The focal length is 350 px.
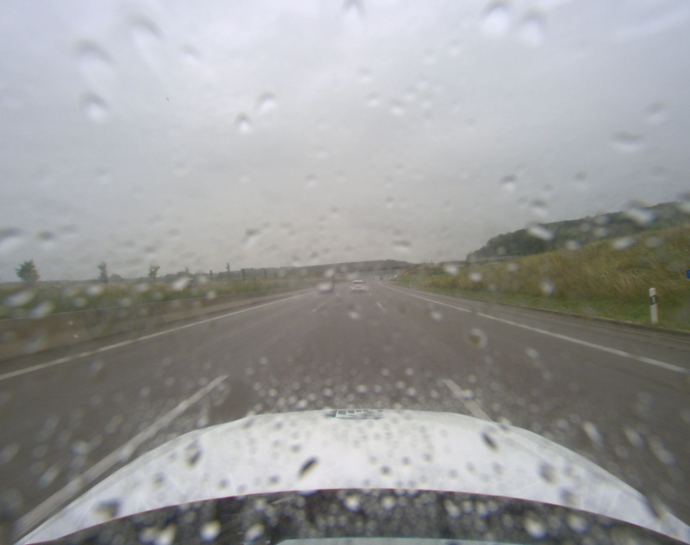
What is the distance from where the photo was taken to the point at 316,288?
3611 centimetres

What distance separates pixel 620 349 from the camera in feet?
23.1

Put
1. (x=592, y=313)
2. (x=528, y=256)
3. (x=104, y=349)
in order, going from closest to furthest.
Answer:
(x=104, y=349)
(x=592, y=313)
(x=528, y=256)

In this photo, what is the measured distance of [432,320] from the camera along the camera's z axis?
40.8 ft

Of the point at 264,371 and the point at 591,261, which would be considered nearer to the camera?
the point at 264,371

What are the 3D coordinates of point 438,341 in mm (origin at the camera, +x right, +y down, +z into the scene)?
(2267, 1643, 8311)

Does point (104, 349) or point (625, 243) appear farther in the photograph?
point (625, 243)

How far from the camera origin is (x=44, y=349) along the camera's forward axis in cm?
779

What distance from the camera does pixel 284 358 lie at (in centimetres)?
674

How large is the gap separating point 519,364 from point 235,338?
266 inches

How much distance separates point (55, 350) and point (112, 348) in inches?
47.4

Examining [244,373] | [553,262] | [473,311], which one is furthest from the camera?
[553,262]

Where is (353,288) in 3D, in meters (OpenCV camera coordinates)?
(0.95, 1.72, 37.49)

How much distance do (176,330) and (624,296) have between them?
713 inches

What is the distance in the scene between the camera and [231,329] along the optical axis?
11.1 m

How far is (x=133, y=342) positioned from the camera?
9019mm

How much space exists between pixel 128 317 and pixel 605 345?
42.6 feet

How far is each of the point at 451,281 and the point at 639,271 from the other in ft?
84.3

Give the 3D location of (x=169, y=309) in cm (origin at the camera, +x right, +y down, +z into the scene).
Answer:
(-670, 138, 1332)

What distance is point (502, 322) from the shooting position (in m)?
11.5

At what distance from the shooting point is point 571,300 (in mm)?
18152

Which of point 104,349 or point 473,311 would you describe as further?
point 473,311

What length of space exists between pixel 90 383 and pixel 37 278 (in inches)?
1600
